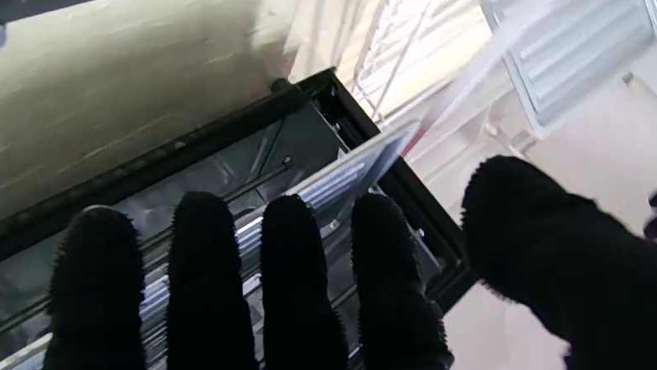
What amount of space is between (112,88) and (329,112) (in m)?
0.132

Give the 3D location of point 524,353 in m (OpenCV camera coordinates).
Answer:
(0.255, 0.219, 0.572)

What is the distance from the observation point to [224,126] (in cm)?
26.5

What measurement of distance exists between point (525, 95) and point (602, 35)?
0.111m

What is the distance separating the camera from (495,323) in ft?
1.945

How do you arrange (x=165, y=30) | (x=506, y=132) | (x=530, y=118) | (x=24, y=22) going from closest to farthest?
(x=24, y=22) < (x=165, y=30) < (x=530, y=118) < (x=506, y=132)

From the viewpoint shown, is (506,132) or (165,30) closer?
(165,30)

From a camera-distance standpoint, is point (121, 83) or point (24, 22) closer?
point (24, 22)

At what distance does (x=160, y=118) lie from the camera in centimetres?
27.2

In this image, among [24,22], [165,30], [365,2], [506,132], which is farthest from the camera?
[506,132]

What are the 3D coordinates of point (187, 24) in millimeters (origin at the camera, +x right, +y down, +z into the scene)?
(-65, -75, 219)

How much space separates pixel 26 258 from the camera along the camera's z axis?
0.225 metres

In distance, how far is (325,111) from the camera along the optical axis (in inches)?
12.05

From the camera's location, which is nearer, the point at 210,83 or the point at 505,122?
the point at 210,83

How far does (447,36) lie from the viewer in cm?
45.8

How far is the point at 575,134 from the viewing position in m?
0.757

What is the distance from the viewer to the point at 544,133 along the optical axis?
429 millimetres

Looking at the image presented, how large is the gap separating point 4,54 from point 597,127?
0.842 metres

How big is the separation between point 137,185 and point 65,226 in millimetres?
38

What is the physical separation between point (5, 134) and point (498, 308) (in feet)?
1.864

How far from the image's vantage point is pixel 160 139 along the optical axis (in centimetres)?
29.1

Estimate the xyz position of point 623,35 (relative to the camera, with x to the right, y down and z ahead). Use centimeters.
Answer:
(30.3, -15.3, 45.2)

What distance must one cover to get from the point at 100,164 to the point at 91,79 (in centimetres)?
7.7
